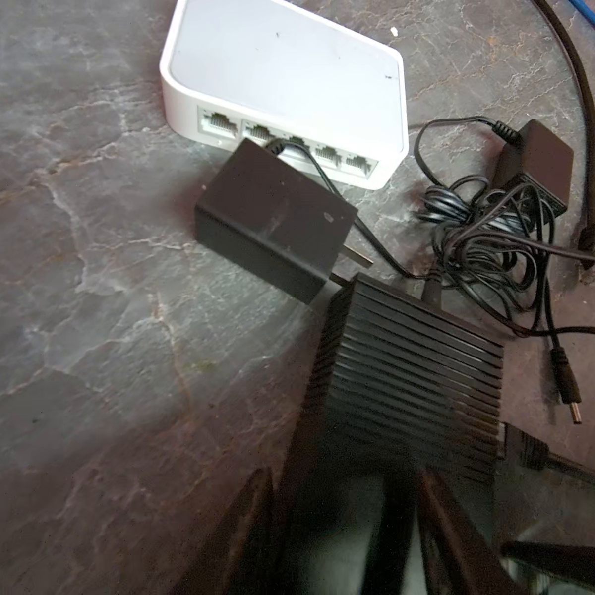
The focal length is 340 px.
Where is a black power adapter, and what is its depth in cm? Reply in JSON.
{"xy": [270, 221], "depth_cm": 11.4}
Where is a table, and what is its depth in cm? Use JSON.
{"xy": [2, 258], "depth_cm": 10.5}
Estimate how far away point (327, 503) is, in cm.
9.1
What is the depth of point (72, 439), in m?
0.097
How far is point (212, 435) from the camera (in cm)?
11.0
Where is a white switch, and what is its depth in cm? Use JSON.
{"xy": [285, 77], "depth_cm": 14.1}
